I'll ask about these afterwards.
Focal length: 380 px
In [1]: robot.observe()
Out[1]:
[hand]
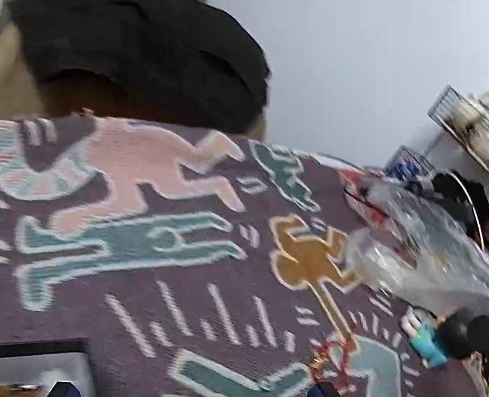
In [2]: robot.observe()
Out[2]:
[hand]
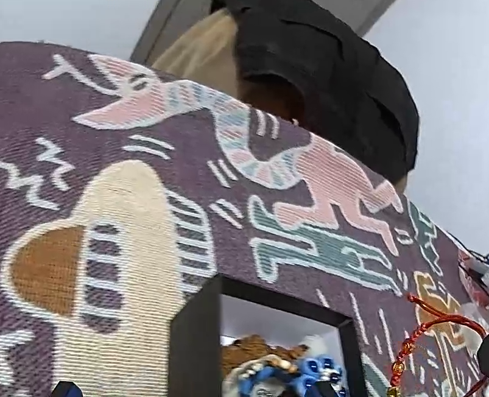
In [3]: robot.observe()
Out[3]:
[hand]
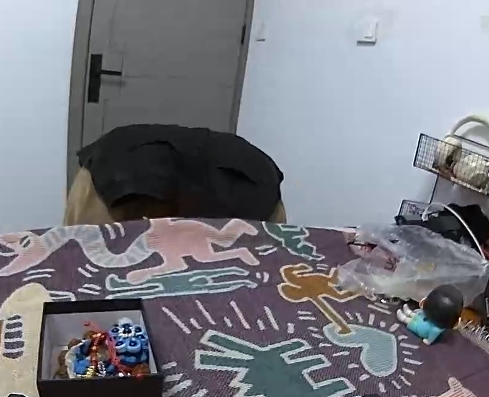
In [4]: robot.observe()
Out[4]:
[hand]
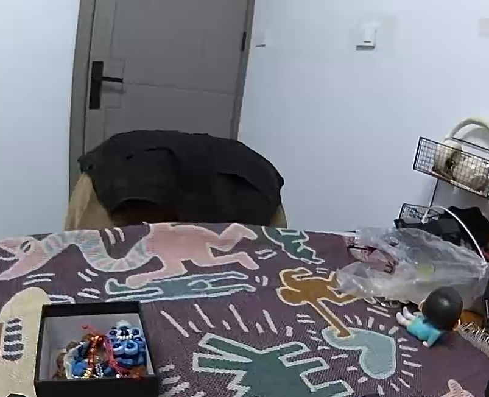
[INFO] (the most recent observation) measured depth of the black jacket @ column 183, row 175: 0.857 meters
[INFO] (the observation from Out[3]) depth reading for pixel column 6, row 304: 0.384 meters
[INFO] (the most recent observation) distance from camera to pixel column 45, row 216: 1.653 meters
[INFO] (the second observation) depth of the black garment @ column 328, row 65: 0.615 meters
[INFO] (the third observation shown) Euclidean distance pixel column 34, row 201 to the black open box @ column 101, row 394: 1.636 meters
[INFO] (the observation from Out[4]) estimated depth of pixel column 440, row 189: 1.014 meters
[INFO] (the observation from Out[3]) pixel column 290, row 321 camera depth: 0.470 meters
